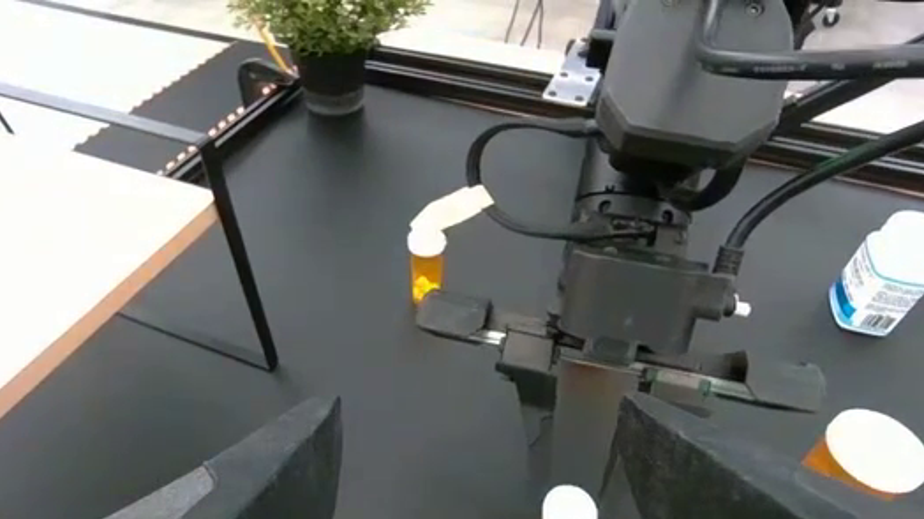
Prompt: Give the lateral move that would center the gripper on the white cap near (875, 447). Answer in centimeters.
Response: About 22.3 centimeters to the right.

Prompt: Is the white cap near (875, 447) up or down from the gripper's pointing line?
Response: For pointing at the white cap near (875, 447), the required vertical shift in gripper coordinates is down.

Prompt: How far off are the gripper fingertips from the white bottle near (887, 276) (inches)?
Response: About 16.8 inches.

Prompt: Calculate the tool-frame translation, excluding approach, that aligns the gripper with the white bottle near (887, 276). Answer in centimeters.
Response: Move 31.2 centimeters to the right and 4.8 centimeters down.

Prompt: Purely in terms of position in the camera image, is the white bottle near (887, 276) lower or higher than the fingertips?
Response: In the camera image, the white bottle near (887, 276) appears higher than the fingertips.

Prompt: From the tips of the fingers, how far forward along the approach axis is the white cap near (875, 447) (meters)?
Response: That'd be 0.157 meters.

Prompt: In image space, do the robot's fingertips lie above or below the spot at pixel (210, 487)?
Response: The robot's fingertips appear above the spot at pixel (210, 487) in the camera image.

